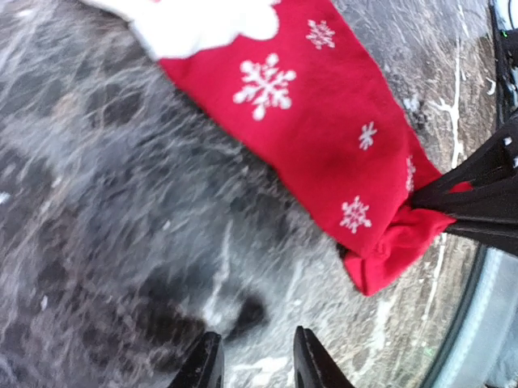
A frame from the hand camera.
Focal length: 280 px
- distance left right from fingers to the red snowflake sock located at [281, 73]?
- 8 mm to the right
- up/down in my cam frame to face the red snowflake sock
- Up
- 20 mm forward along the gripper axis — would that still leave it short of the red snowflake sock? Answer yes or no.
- Yes
